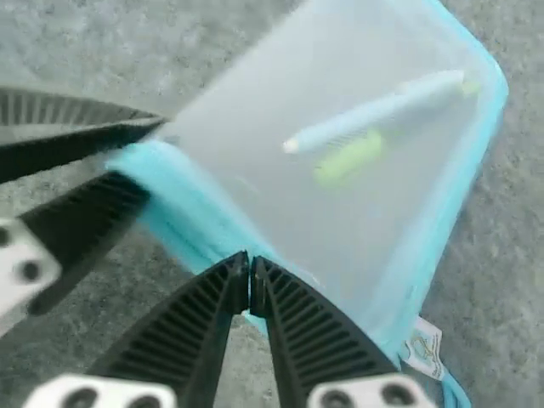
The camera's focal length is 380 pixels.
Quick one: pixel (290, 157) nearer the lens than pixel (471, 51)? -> yes
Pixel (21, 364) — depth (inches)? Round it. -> 8 in
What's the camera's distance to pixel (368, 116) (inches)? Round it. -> 9 in
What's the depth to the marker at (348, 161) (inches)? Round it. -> 9 in
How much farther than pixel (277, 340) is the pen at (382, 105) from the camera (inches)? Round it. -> 5 in
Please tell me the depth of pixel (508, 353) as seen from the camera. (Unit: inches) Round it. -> 9 in
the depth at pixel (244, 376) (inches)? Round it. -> 8 in
